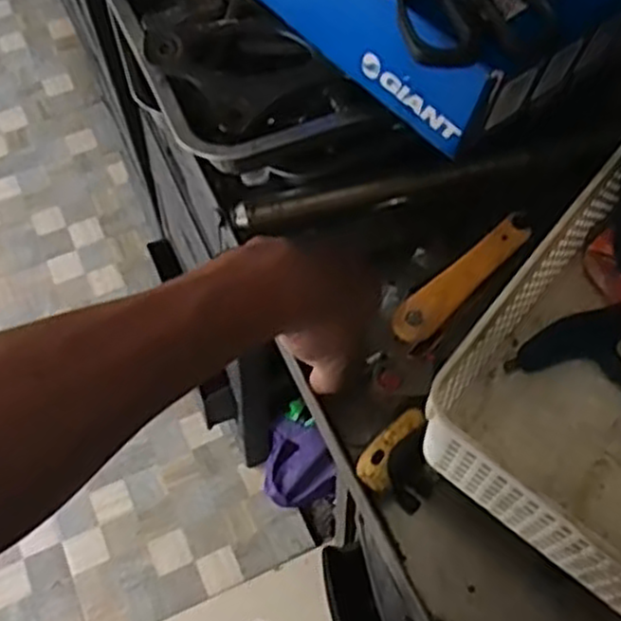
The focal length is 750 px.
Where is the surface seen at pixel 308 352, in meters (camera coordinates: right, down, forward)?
(-0.001, 0.024, 0.419)

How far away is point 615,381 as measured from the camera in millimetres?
466

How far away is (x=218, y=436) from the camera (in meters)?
1.394

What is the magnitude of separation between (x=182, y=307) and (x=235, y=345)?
3.6 centimetres

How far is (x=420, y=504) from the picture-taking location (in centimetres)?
46.9

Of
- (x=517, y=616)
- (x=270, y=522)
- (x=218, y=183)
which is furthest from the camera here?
(x=270, y=522)

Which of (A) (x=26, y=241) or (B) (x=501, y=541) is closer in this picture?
(B) (x=501, y=541)

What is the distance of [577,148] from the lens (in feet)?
1.919

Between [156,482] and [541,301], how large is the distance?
1026 millimetres

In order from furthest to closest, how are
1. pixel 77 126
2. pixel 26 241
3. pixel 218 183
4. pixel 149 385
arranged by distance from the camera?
1. pixel 77 126
2. pixel 26 241
3. pixel 218 183
4. pixel 149 385

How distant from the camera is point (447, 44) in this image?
40.2cm

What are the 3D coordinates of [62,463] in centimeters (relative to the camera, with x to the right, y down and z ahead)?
(-10.2, 6.3, 31.0)

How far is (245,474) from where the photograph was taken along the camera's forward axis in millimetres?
1360

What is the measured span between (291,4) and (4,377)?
1.081 feet

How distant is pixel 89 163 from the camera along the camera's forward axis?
1.746 metres

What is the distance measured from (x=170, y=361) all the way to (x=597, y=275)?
308 mm

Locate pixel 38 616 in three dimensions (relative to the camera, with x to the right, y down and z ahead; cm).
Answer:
(-45.8, 51.6, 124.8)

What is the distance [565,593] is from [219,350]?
0.259 meters

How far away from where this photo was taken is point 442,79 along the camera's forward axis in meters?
0.436

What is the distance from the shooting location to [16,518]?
0.303 m

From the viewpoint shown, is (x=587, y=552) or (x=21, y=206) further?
(x=21, y=206)

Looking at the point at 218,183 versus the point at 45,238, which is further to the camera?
the point at 45,238
